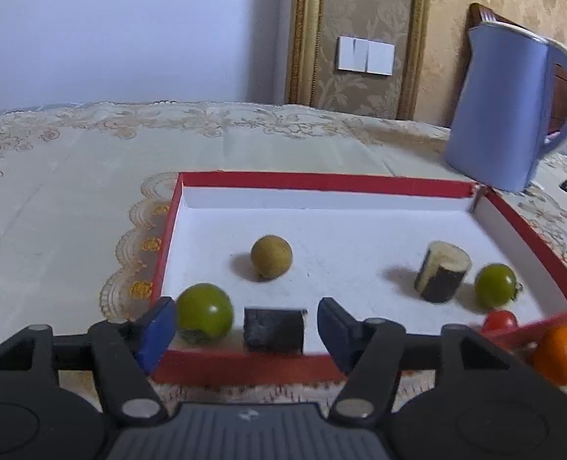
The spot at pixel (466, 14) is at a depth of 91.4 cm.
The spot at pixel (276, 252) is at a depth of 23.4 cm.
The spot at pixel (456, 27) is at a depth of 92.8 cm.
The spot at pixel (414, 52) is at a depth of 88.2 cm.
